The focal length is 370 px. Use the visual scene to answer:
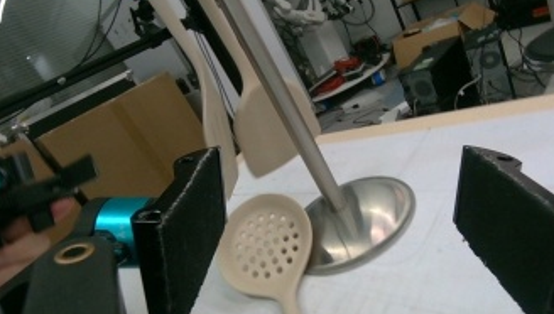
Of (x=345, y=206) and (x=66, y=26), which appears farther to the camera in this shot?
(x=66, y=26)

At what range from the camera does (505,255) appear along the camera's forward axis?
0.251 ft

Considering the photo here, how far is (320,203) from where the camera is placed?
42.1cm

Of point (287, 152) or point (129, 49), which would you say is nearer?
point (287, 152)

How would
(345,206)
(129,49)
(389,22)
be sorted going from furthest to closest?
1. (389,22)
2. (129,49)
3. (345,206)

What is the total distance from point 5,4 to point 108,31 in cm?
60.8

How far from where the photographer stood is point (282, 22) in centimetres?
295.7

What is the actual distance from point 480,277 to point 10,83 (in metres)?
3.03

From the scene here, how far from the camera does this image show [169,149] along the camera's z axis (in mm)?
2180

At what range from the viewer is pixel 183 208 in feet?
0.26

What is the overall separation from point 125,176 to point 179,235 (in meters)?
2.08

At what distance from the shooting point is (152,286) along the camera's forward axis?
0.07m

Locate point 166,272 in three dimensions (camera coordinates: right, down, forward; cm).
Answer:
(-2.1, 2.2, 7.2)

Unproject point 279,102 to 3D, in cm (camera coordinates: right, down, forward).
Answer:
(0.3, -5.0, 33.3)

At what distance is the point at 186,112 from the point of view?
228.5cm

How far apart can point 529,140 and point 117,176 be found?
1972 mm

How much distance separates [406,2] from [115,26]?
7.557 ft

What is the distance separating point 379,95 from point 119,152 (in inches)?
72.56

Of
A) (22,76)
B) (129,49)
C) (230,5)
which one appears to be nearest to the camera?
(230,5)

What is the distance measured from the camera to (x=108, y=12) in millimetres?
2755

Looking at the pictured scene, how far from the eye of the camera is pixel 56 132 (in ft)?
6.06

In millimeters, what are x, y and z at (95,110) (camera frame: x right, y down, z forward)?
(-933, -240, 1960)

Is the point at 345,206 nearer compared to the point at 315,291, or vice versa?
the point at 315,291
